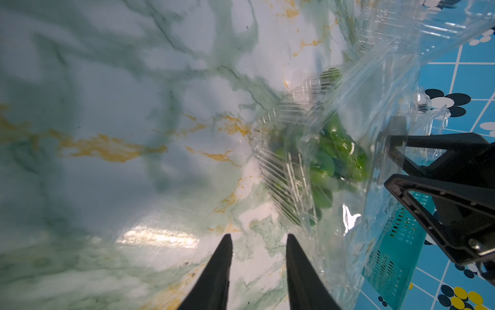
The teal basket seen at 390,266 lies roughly 42.4 centimeters from the fingertips.
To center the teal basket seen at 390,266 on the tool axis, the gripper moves 27.9 centimeters right and 28.2 centimeters down.
